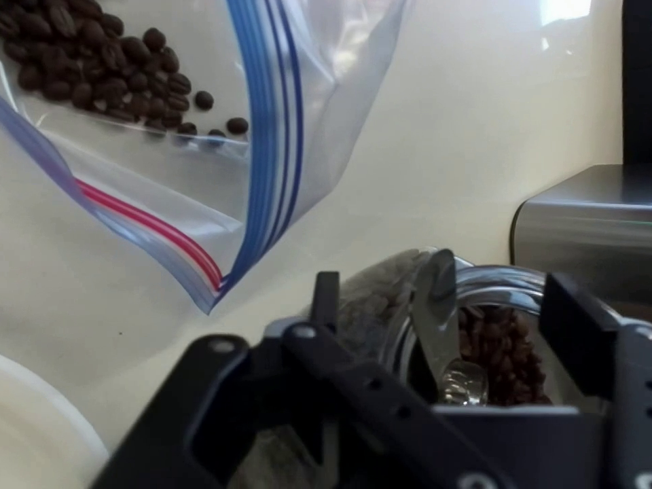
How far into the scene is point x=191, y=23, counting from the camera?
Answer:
approx. 8.9 in
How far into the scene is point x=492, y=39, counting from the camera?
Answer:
approx. 16.1 in
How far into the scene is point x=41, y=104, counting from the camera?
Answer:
approx. 7.4 in
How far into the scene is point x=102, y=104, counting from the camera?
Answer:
approx. 8.0 in
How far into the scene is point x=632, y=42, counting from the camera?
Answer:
approx. 24.5 in
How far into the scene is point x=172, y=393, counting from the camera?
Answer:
approx. 3.9 in
